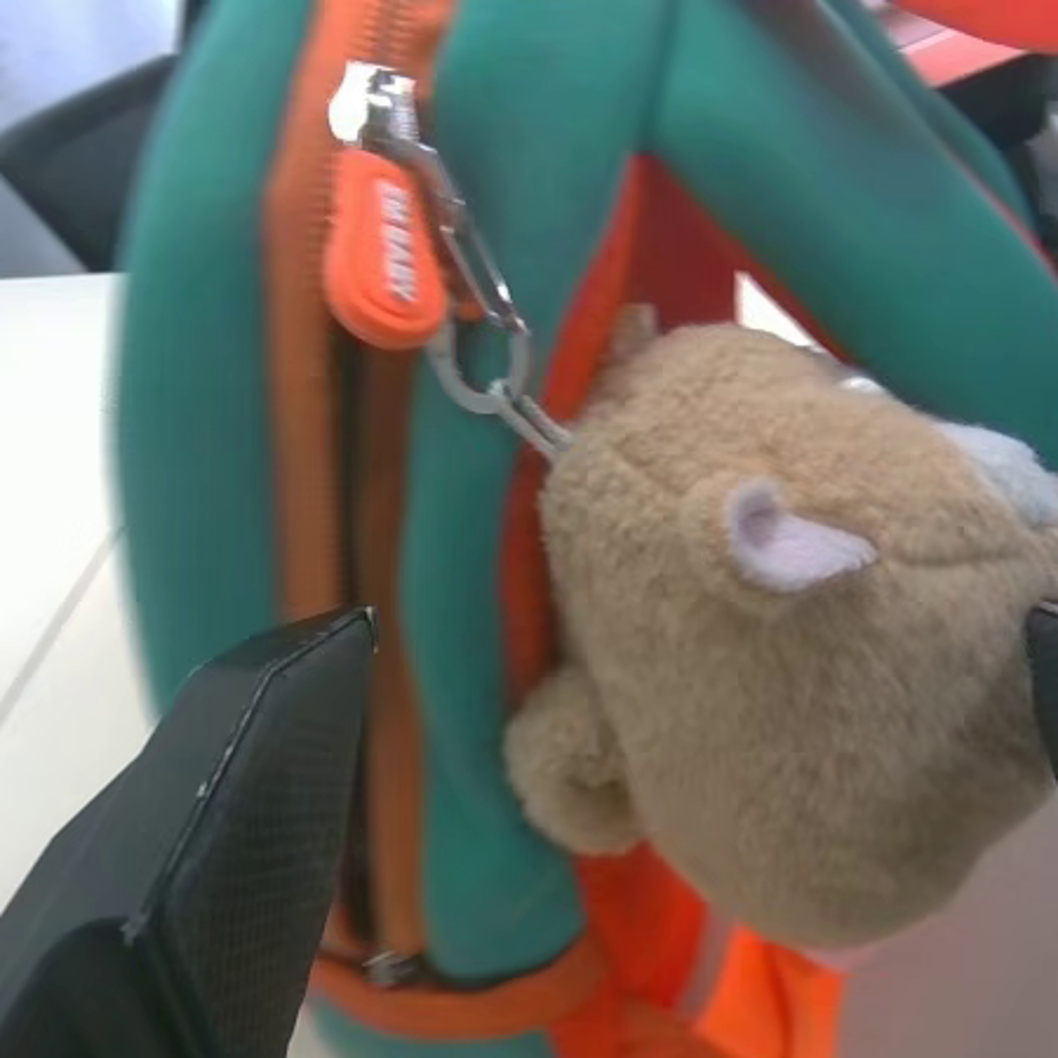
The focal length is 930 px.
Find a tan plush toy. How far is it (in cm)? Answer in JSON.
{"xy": [805, 565], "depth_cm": 8.9}
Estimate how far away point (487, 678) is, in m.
0.116
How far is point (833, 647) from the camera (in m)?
0.092
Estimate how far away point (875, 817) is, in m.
0.096
